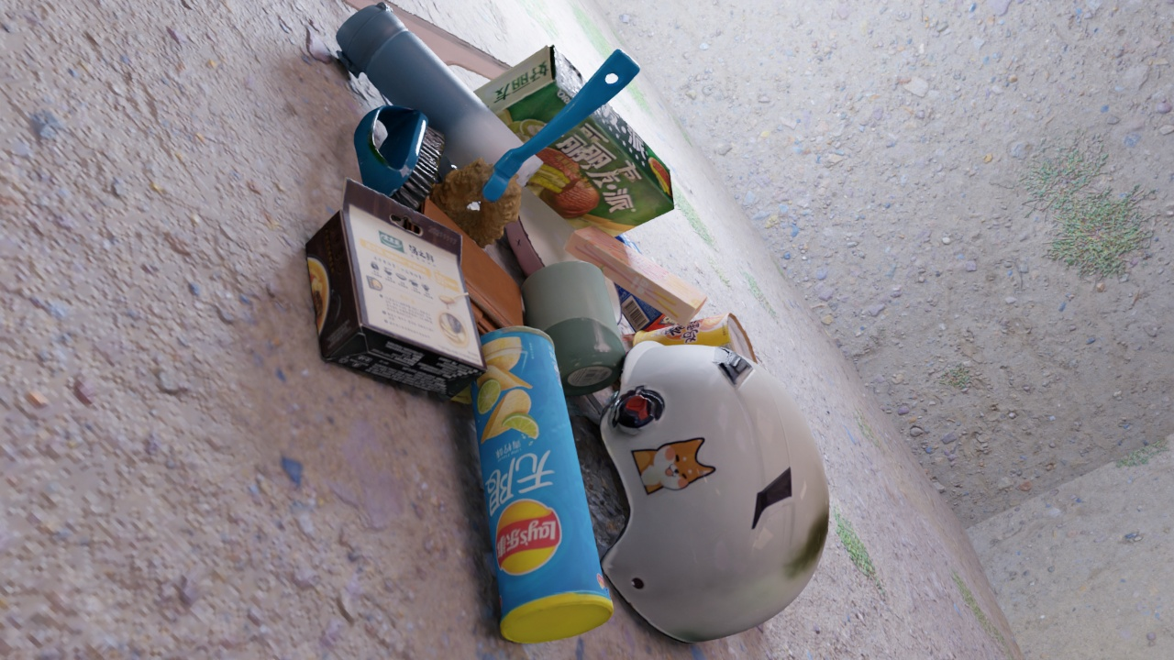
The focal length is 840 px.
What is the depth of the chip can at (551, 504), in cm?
58.1
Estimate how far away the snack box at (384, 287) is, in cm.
59.2
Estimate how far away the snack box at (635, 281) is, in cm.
92.6
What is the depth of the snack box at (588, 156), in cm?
91.5
